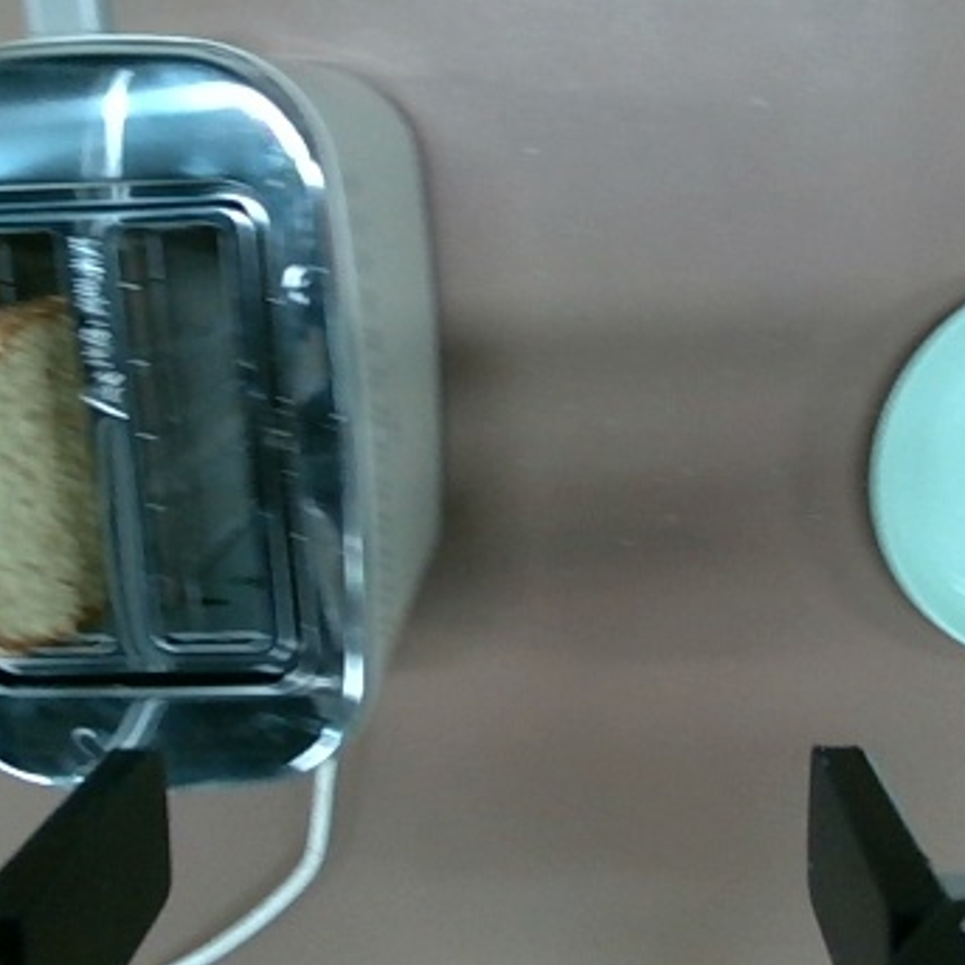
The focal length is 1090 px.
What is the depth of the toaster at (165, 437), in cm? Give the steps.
True size ≈ 24.4 cm
Opposite edges: (115, 35), (208, 780)
Apparent size = √((208 - 115)² + (780 - 35)²) = 751 px
Distance from the camera = focal length × true size / apparent size = 1090 × 24.4 / 751 = 35.4 cm
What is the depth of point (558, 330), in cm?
51.8
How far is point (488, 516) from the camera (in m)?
0.54
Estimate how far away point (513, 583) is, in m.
0.54
